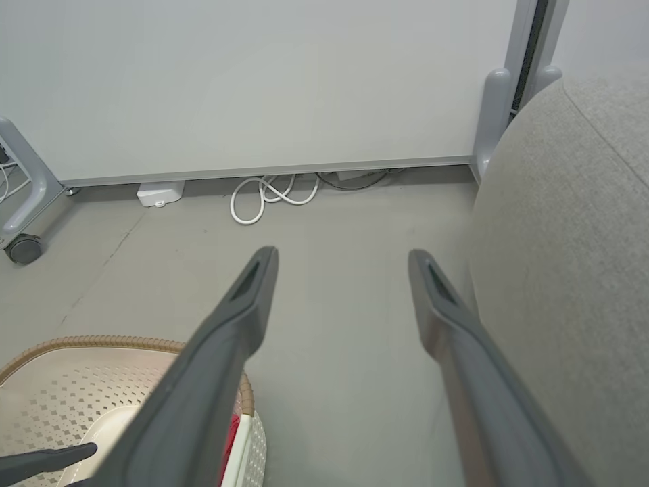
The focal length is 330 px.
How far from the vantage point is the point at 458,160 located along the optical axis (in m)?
0.643

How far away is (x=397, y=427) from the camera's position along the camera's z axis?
40.2 centimetres

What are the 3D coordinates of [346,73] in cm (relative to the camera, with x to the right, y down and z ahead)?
(3.6, -28.5, 54.5)

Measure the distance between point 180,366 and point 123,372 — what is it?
1.322 feet

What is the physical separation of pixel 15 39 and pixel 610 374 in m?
0.878

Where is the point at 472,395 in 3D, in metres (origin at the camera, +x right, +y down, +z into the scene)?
(0.028, 0.029, 0.060)

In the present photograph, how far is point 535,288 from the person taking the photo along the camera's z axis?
0.222m

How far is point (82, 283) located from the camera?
2.144 ft

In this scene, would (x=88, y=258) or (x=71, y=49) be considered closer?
(x=71, y=49)

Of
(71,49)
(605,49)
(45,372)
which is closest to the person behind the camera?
(45,372)

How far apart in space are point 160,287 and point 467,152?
63.4cm

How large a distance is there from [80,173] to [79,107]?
18.1 centimetres

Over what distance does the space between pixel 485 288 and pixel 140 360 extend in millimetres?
377

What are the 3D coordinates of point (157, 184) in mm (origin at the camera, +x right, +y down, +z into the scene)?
(-392, -139, 790)

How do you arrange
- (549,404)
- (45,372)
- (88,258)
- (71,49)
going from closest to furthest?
(549,404) < (45,372) < (71,49) < (88,258)

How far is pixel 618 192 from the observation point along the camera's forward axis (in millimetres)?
172

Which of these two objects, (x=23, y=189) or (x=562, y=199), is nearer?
(x=562, y=199)

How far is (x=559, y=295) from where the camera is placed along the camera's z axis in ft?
0.635

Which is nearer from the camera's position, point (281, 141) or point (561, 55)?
point (561, 55)

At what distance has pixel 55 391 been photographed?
391mm

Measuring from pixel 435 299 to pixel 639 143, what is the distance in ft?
0.667

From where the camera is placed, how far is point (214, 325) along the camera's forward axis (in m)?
0.078

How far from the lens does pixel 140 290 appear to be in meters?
0.619
